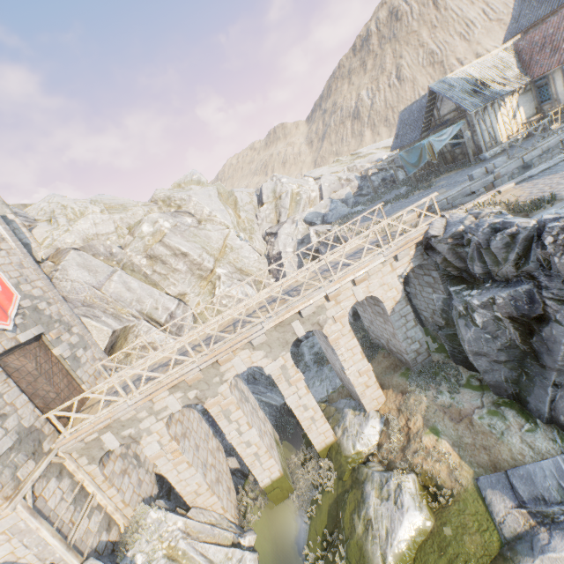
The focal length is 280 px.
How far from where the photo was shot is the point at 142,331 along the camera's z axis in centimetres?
2045

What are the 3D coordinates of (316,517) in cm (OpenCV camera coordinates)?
(142, 965, 1154)

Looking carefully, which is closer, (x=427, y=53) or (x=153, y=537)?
(x=153, y=537)

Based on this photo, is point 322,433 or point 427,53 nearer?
point 322,433

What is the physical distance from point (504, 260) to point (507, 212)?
1789 millimetres

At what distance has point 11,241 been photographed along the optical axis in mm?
14648

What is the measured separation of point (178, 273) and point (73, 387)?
13.8m

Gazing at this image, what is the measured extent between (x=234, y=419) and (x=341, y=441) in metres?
5.19

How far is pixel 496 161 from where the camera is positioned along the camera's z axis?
1567cm

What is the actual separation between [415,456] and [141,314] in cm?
1951

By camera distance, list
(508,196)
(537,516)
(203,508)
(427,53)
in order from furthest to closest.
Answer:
(427,53) > (203,508) > (508,196) > (537,516)

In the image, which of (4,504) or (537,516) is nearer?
(537,516)

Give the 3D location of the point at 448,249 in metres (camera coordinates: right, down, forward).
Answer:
(6.70, -1.29, 11.32)

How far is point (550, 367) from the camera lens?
8805mm

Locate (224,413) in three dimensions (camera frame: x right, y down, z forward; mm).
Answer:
(-2488, 5679, 12156)

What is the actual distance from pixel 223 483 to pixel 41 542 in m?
7.18

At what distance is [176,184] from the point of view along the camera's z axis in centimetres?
3359

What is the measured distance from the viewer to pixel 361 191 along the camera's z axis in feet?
105

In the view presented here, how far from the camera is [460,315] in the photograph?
11570mm

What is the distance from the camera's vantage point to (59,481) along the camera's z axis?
1035cm

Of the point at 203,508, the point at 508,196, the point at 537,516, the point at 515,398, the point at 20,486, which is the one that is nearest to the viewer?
the point at 537,516

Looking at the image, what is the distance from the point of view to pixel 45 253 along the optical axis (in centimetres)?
2075

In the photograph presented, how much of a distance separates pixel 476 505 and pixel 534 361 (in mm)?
4985
